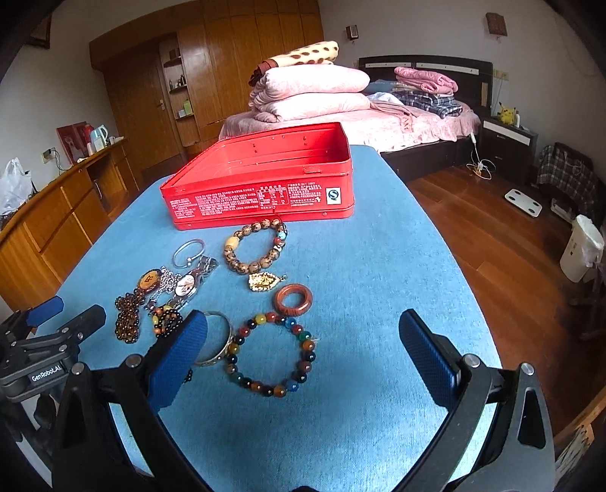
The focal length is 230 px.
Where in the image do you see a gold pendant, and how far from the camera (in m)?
[263,281], 0.193 m

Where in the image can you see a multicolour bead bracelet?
(309,346)

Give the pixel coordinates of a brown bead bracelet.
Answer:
(242, 265)

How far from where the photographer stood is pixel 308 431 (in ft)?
0.337

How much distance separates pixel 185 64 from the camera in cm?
209.9

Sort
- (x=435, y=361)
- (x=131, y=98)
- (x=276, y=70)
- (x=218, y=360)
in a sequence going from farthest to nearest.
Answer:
(x=131, y=98), (x=276, y=70), (x=218, y=360), (x=435, y=361)

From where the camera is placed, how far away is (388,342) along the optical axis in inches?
5.51

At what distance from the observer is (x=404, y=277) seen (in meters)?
0.181

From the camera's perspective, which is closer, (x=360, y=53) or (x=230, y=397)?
(x=230, y=397)

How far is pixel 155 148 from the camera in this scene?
2955mm

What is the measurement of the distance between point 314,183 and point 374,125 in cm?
104.4

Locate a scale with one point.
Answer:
[525, 201]

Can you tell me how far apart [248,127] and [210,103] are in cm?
203.5

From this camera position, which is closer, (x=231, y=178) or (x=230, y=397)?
(x=230, y=397)

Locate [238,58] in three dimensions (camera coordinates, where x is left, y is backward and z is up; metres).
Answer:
(0.922, -2.382, 2.677)

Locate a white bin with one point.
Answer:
(580, 250)

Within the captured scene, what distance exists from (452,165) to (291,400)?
77.40 inches

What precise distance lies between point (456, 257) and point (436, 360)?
97.1 centimetres

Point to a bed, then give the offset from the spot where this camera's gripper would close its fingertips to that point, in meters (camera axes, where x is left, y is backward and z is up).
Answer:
(379,121), offset (-0.394, -0.919, 0.700)

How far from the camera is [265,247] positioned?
23.5cm

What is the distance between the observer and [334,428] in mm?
102

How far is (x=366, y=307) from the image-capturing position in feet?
0.539

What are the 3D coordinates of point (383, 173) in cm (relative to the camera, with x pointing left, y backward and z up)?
(-12.5, -34.1, 11.7)
